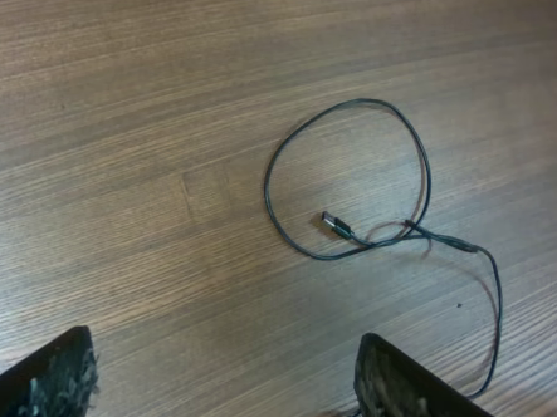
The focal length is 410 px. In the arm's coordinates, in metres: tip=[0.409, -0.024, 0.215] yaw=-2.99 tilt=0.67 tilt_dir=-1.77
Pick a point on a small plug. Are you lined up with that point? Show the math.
Small plug: pixel (335, 222)
Going straight down, the gripper lands at: (151, 295)
Gap right in the image ≈ 0.159 m
Gap up in the image ≈ 0.063 m
Image right, in the arm's axes = (cos(yaw), sin(yaw)) = (cos(-2.99), sin(-2.99)) = (-0.989, -0.151)
Image up, in the arm's axes = (-sin(yaw), cos(yaw)) = (0.151, -0.989)
Move = gap right × image right + gap up × image up = 0.159 × (-0.989, -0.151) + 0.063 × (0.151, -0.989) = (-0.148, -0.086) m
New position = tip + move = (0.409, -0.024) + (-0.148, -0.086) = (0.261, -0.110) m
Distance to move = √((-0.148)² + (-0.086)²) = 0.171 m
Lined up (within 0.02 m)? 0.171 ≥ 0.02, so no
